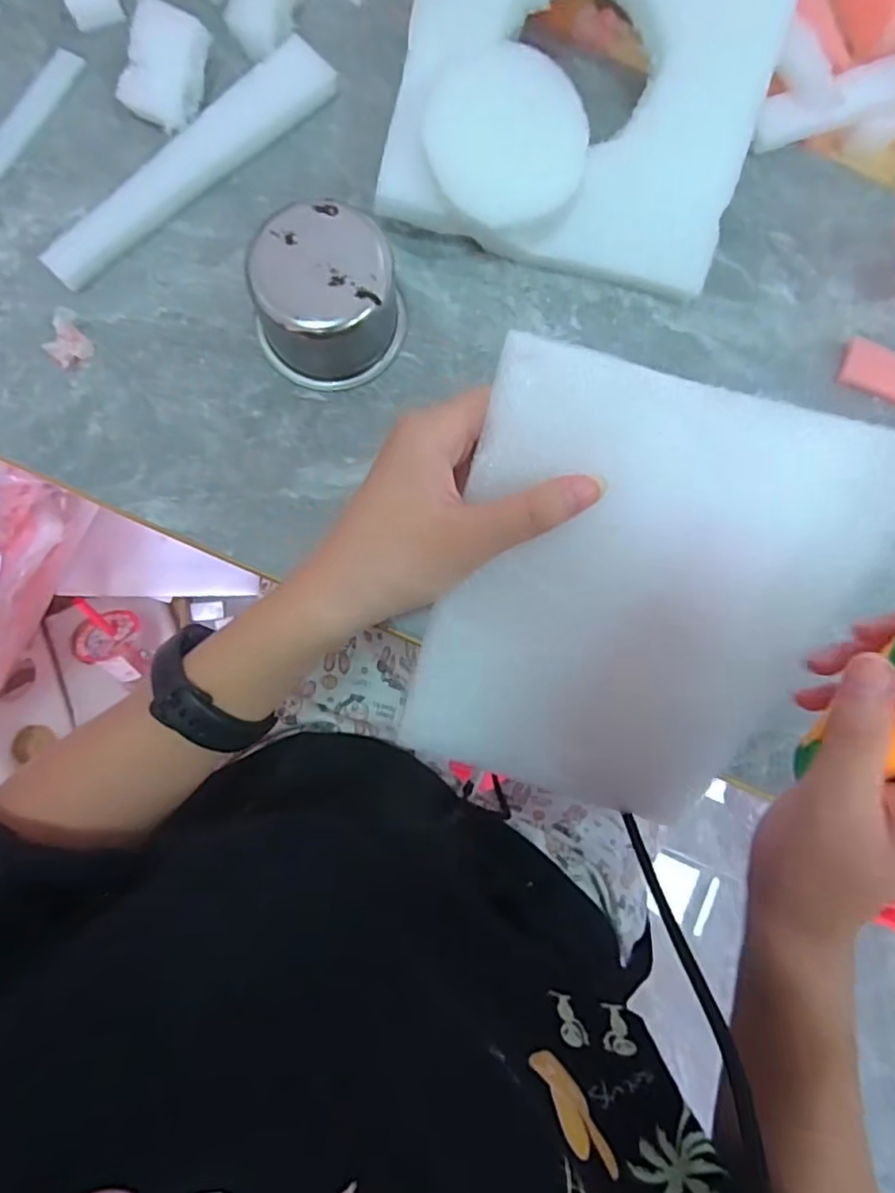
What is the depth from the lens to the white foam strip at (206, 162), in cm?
32.3
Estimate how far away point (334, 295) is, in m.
0.284
